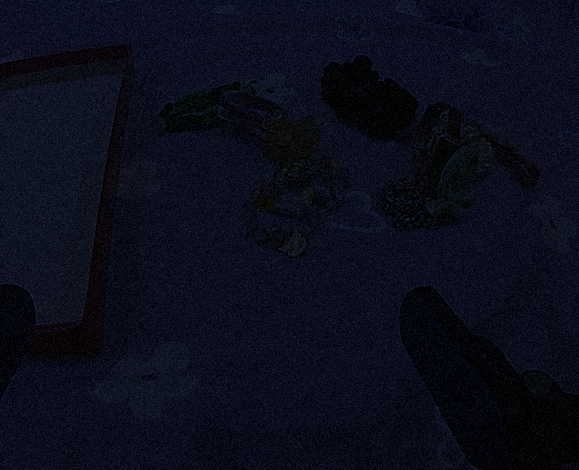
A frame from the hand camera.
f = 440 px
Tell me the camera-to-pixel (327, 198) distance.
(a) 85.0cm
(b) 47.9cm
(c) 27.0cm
(c) 27.0cm

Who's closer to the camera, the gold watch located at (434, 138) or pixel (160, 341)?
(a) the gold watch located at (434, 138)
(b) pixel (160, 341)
(b) pixel (160, 341)

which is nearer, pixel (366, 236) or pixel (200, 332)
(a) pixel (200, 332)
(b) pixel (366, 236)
(a) pixel (200, 332)

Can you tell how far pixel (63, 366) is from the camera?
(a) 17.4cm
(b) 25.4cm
(a) 17.4cm

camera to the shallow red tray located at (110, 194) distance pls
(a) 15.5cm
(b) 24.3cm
(b) 24.3cm

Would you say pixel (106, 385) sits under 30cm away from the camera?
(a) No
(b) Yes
(b) Yes

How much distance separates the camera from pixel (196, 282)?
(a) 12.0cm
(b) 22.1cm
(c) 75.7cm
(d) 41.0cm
(b) 22.1cm

